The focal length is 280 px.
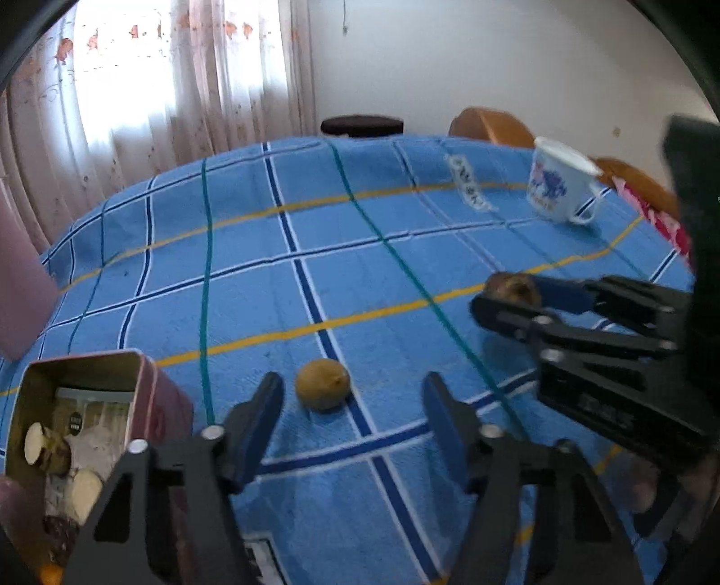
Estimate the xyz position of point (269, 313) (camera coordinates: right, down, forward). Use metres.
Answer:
(-0.056, 0.004, 0.179)

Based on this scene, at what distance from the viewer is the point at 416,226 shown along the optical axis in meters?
0.25

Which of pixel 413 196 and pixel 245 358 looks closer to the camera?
pixel 245 358

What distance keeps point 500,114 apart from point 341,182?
1.38 metres

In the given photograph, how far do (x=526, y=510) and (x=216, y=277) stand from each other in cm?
26.4

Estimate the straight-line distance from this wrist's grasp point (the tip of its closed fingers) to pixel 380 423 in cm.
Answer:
2.7

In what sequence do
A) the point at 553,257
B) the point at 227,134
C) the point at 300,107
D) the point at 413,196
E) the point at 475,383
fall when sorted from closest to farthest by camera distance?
1. the point at 475,383
2. the point at 553,257
3. the point at 413,196
4. the point at 227,134
5. the point at 300,107

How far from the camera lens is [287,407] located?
5.31 inches

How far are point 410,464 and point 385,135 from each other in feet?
6.60

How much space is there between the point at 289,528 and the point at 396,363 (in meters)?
0.10

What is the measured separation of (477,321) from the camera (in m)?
0.14

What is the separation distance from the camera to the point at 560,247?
238mm

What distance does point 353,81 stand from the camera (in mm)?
1741

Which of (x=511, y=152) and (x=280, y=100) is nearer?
(x=511, y=152)

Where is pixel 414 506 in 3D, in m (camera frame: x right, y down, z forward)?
(0.028, 0.090, 0.099)

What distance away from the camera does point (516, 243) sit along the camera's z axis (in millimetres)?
238

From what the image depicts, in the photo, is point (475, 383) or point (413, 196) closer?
point (475, 383)

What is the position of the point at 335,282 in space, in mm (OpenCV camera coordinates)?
(-12, -19, 198)

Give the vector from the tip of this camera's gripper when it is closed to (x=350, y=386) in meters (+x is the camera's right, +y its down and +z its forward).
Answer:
(-0.001, 0.007, 0.012)

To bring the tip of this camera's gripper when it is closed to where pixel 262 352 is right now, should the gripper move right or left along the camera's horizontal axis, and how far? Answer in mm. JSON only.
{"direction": "left", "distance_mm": 54}

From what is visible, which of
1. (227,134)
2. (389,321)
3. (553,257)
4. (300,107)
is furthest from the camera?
(300,107)

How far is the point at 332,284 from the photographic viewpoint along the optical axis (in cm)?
19.8

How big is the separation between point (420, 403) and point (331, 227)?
17.8 centimetres

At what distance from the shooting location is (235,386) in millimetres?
142

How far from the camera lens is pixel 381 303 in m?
0.18

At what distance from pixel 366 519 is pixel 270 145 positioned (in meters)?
0.36

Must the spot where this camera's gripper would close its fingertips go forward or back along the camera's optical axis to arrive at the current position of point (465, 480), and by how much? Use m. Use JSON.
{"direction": "back", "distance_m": 0.069}
